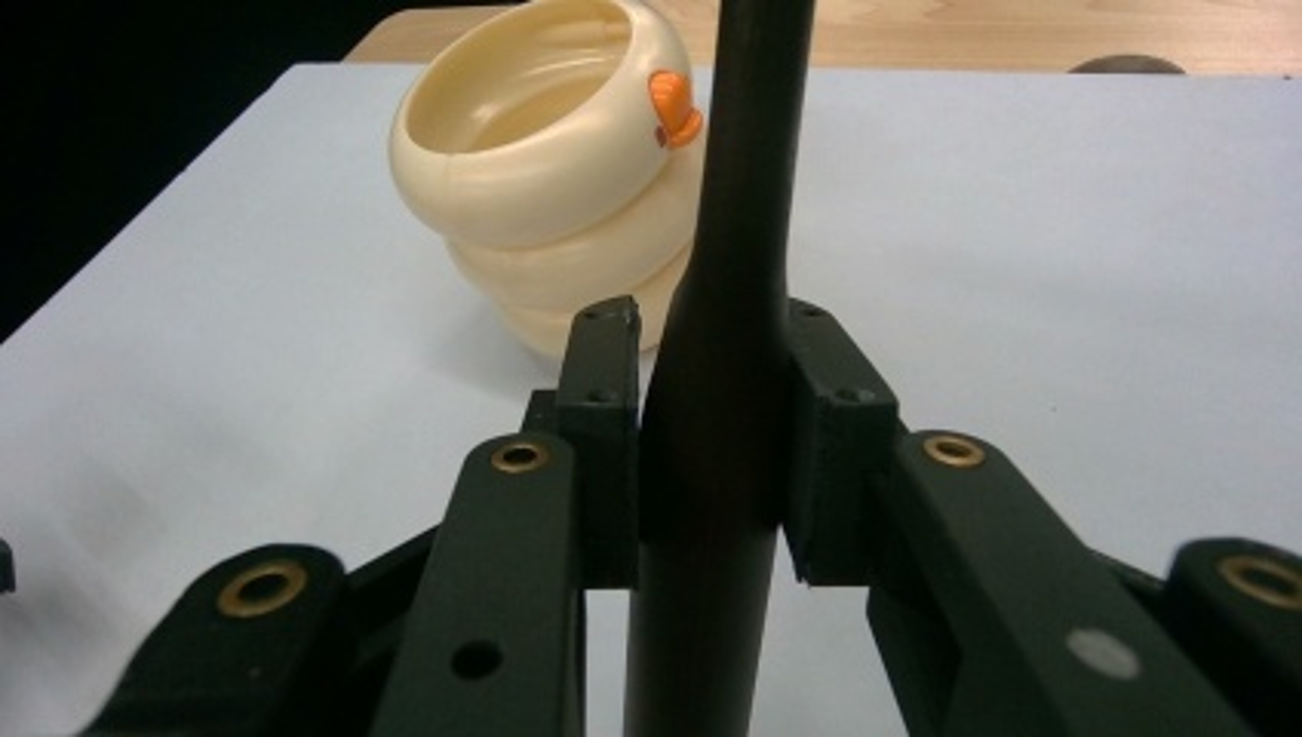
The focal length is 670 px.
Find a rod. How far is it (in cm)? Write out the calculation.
Position in the image: (717, 416)
Edge pixels: (659, 365), (791, 372)
Size in the image = √((791 − 659)² + (372 − 365)²) = 132 px
Actual size ≈ 1.7 cm
Distance = focal length × actual size ÷ size in the image = 670 × 1.7 ÷ 132 = 8.6 cm
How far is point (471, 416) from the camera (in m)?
0.27
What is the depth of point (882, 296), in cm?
23.8
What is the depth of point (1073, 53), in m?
0.31
